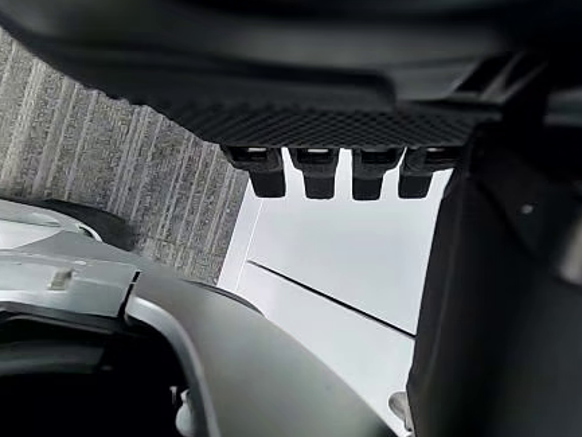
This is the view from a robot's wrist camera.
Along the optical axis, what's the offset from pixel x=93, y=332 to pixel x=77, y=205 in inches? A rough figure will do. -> about 19 inches
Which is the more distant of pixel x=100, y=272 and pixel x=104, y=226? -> pixel x=104, y=226
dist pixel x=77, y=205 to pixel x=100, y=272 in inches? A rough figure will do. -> about 21 inches
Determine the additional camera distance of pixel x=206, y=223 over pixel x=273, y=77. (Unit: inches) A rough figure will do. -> about 23 inches
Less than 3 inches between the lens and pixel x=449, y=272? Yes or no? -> yes
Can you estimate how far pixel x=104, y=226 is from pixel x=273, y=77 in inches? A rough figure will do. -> about 23 inches
